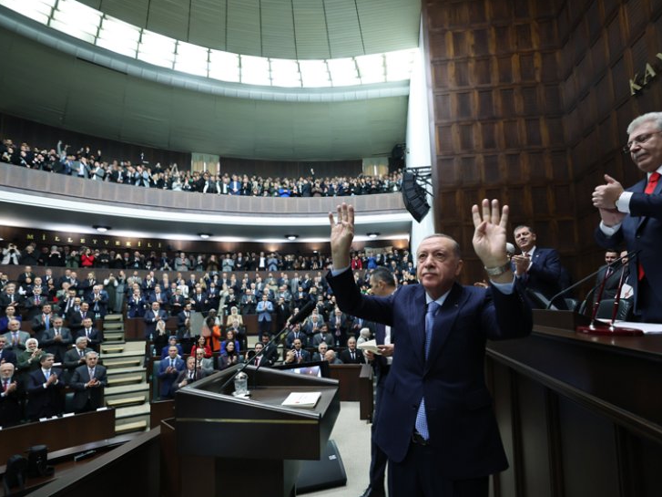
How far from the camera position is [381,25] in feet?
39.0

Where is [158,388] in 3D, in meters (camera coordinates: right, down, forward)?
(-2.50, 2.02, 5.87)

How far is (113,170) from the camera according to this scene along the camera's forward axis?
13.4m

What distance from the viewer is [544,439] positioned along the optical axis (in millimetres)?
1536

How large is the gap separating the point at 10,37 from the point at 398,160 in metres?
13.7

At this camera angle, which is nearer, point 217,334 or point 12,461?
point 12,461

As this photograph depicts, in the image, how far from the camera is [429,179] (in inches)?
360

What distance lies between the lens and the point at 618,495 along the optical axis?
3.47ft

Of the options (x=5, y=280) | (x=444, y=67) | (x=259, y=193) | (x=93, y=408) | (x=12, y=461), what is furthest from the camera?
(x=259, y=193)

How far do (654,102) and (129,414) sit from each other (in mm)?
7778

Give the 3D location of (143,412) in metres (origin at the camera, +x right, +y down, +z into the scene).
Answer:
(-2.72, 2.38, 5.87)

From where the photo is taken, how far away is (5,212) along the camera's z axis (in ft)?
39.2

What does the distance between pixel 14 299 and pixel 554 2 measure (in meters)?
11.4

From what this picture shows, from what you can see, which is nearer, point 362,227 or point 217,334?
point 217,334

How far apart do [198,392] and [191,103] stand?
600 inches

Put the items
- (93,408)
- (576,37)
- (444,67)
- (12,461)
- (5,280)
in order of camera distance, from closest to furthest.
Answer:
1. (12,461)
2. (93,408)
3. (576,37)
4. (444,67)
5. (5,280)

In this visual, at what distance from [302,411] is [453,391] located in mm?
615

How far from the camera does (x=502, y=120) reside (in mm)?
7226

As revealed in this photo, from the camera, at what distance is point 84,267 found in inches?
479

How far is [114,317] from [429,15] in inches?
390

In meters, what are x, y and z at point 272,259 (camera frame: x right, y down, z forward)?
(-2.13, 0.40, 14.80)

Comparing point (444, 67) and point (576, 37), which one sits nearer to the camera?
point (576, 37)

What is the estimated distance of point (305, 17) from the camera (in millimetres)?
12180
